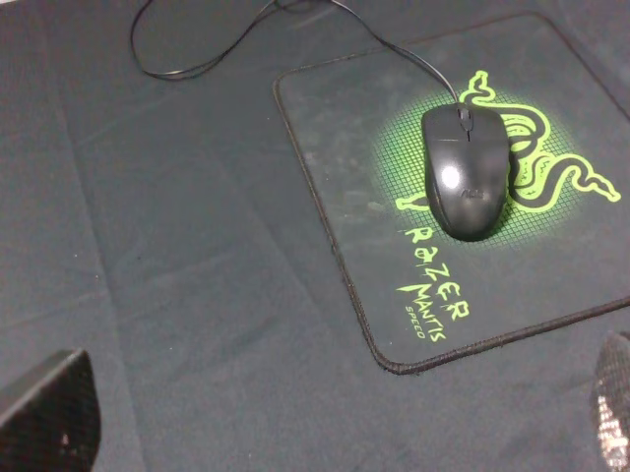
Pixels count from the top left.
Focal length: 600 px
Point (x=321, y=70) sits 19.6 in from the camera.
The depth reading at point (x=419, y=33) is 20.3 in.
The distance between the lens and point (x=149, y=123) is 18.8 in.
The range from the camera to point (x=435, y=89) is 18.8 in.
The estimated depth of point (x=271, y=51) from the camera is 20.3 in.
